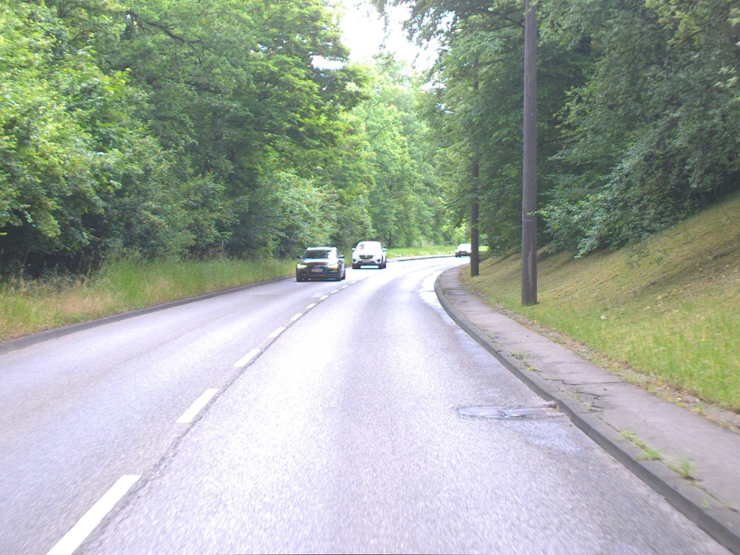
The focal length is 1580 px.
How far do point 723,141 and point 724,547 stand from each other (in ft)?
58.5

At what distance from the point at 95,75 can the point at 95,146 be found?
6.13 m

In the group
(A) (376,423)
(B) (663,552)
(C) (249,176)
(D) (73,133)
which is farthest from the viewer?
(C) (249,176)

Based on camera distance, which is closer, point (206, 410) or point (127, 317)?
point (206, 410)

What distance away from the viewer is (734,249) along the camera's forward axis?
93.5ft

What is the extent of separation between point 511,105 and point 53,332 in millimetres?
25610

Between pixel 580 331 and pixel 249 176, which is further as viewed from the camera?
pixel 249 176

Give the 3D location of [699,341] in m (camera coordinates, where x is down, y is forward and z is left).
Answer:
(0.72, 17.99, -3.72)

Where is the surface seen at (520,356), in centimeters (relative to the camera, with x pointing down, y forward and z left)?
(103, 2072, -196)

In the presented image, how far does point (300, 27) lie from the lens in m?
62.9

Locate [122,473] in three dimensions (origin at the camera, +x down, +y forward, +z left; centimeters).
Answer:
(129, 1044, 163)

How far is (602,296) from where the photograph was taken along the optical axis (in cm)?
3115

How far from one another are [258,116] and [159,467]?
169 ft

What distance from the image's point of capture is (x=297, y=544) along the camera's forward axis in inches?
320

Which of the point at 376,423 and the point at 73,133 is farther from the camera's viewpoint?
the point at 73,133

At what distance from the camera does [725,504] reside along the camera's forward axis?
8949mm

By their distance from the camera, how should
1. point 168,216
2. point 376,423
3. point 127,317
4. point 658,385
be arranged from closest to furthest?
1. point 376,423
2. point 658,385
3. point 127,317
4. point 168,216

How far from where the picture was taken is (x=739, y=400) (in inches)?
527

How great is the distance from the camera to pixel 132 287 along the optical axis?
1317 inches

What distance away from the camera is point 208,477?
1042 cm

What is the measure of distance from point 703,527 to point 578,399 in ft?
20.7

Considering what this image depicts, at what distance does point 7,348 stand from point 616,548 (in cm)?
1376

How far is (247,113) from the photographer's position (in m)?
60.9
